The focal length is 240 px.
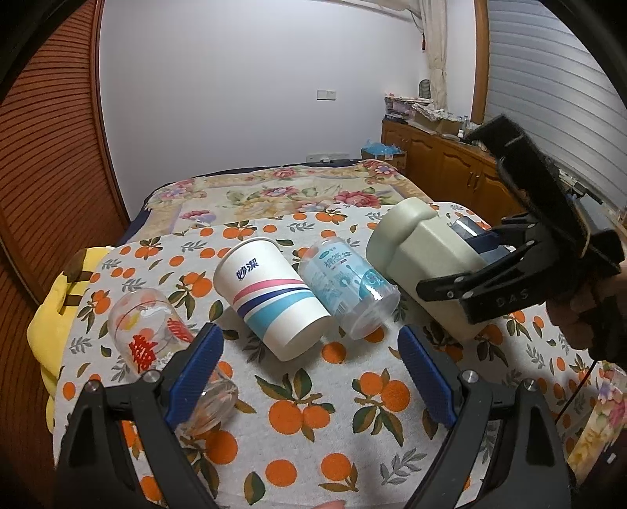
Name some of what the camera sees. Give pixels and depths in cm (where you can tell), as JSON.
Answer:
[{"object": "clear cotton-swab container", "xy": [348, 285]}, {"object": "striped paper cup", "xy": [270, 297], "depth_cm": 16.6}, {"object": "bed", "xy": [274, 192], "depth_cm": 105.4}]

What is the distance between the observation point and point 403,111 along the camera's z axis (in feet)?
5.597

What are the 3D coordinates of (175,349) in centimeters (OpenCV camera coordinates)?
(-8.6, 5.7, 12.8)

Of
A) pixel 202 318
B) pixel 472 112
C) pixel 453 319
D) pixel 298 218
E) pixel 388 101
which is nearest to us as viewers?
pixel 453 319

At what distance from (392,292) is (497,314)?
8.5cm

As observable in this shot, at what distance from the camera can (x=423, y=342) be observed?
0.093 metres

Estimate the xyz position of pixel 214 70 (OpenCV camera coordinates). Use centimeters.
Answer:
(-75.7, -147.9, 132.7)

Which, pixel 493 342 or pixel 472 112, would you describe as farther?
pixel 472 112

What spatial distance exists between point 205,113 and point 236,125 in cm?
28.8

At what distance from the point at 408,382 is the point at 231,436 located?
0.475 feet

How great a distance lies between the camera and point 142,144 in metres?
1.478

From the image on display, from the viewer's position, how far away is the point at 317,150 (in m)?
2.054

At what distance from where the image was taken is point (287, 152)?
1.989m

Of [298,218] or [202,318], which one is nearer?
[202,318]

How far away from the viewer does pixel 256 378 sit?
17.1 centimetres

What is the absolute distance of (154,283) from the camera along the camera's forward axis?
0.240 m

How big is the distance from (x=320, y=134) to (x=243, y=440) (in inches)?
87.78

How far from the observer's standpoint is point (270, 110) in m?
1.700
